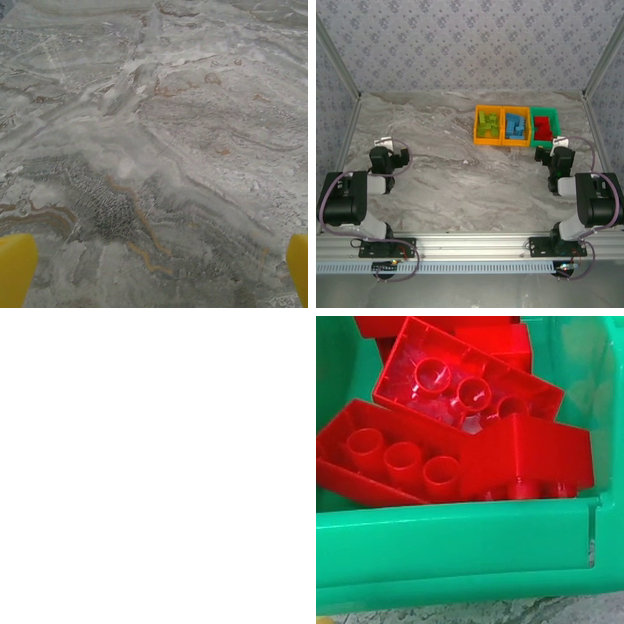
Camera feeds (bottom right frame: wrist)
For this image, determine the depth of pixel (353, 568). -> 127 mm
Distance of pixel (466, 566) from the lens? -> 125 mm
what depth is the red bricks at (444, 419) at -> 165 mm
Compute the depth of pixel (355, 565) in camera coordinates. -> 126 mm
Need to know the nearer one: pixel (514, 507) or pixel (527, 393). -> pixel (514, 507)
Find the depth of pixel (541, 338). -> 225 mm
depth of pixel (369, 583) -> 127 mm
